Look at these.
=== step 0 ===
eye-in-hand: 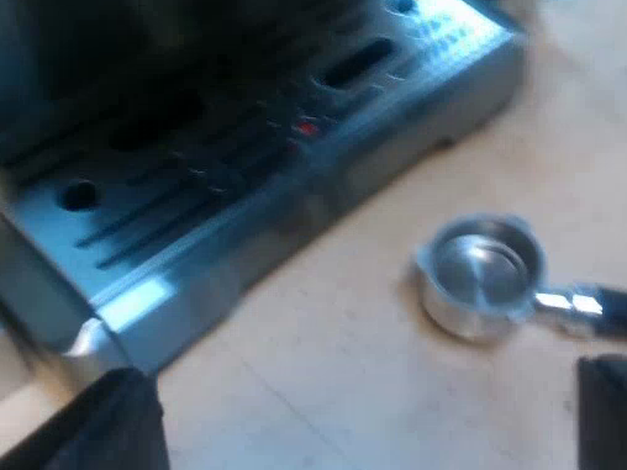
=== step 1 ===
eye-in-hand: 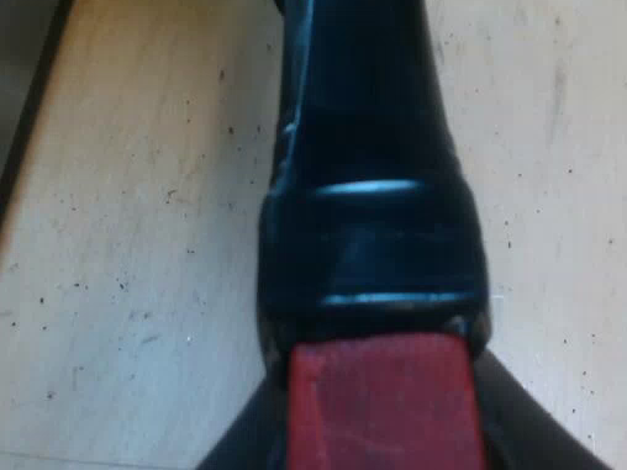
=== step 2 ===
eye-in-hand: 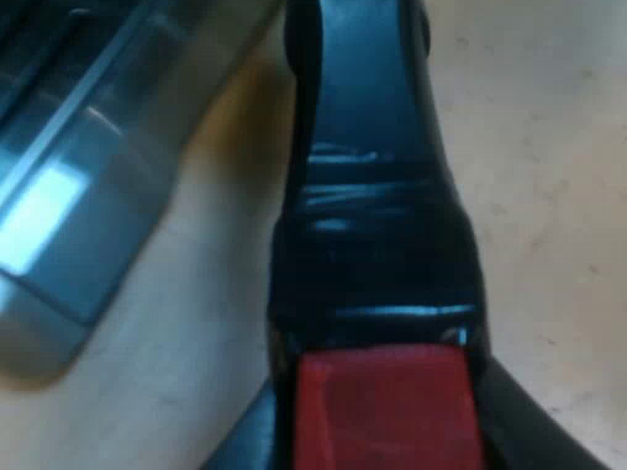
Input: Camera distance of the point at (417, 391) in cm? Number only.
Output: 8.9
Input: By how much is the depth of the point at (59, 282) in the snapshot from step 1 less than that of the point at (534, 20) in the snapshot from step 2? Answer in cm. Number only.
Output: 4.2
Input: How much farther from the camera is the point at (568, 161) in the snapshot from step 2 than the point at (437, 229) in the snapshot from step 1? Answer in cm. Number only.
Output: 19.0
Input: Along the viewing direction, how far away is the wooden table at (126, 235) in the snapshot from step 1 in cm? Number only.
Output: 27.3
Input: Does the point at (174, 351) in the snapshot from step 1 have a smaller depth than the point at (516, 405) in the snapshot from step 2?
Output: no
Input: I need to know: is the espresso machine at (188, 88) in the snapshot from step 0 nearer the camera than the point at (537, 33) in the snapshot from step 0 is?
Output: yes
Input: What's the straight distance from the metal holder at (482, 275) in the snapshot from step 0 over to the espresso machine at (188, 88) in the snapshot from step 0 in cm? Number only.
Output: 18.4
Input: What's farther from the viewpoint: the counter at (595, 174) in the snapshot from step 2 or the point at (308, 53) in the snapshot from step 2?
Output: counter at (595, 174) in the snapshot from step 2
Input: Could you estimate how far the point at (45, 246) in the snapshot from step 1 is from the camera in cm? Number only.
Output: 27.3
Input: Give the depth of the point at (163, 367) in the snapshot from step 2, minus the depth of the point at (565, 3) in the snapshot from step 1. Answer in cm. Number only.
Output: -4.5
